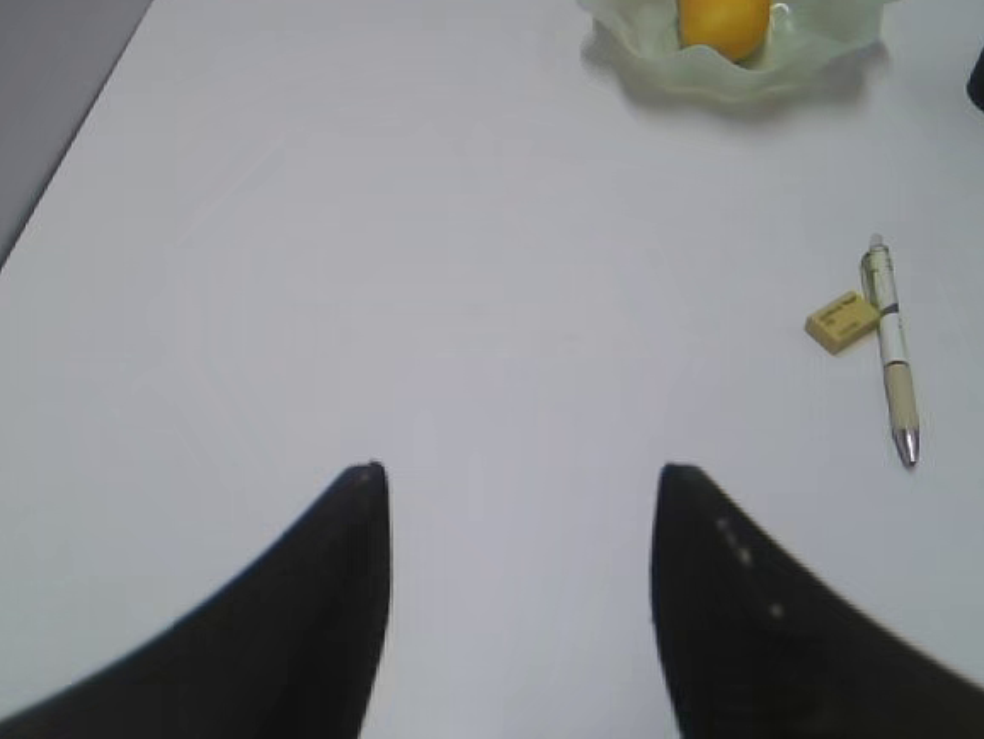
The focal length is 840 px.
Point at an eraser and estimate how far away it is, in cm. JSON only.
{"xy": [840, 322], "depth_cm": 42.8}
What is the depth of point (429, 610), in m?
0.349
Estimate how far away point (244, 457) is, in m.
0.400
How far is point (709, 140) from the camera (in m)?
0.546
